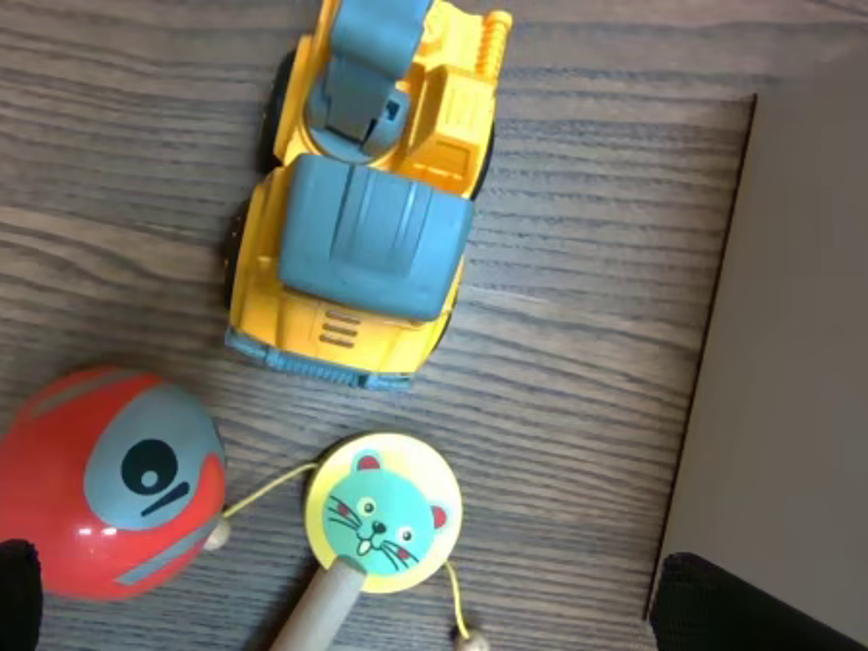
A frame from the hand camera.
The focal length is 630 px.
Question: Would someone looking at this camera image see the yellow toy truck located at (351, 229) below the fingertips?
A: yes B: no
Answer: B

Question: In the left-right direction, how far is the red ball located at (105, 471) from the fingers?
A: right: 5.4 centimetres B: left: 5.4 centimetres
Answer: B

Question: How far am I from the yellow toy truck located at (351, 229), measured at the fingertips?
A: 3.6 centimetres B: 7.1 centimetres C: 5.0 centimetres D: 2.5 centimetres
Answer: B

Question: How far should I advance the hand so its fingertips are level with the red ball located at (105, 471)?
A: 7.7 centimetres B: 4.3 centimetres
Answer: B

